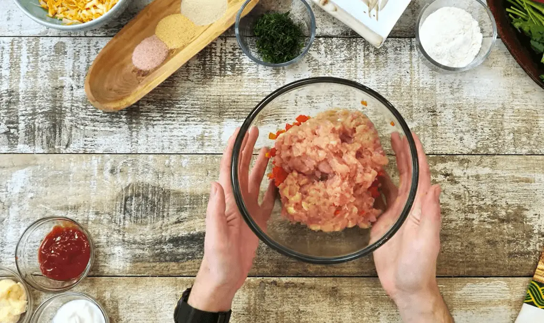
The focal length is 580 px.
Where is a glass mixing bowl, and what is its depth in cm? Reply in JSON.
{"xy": [313, 105], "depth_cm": 69.0}
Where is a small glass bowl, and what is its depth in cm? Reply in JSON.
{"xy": [32, 255], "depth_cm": 75.7}
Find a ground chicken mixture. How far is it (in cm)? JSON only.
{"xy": [329, 170], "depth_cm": 63.7}
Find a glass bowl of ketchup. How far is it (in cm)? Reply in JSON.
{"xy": [54, 254], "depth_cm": 75.2}
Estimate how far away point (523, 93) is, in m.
0.773
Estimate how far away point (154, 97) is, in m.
0.777
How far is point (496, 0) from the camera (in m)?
0.733
